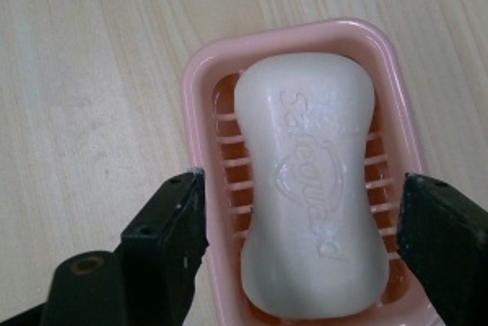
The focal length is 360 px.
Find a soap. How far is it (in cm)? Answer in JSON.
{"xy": [309, 176], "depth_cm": 11.5}
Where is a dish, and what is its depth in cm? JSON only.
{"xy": [200, 72], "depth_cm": 13.6}
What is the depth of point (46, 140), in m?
0.168
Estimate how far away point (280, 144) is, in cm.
11.7
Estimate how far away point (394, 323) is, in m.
0.126
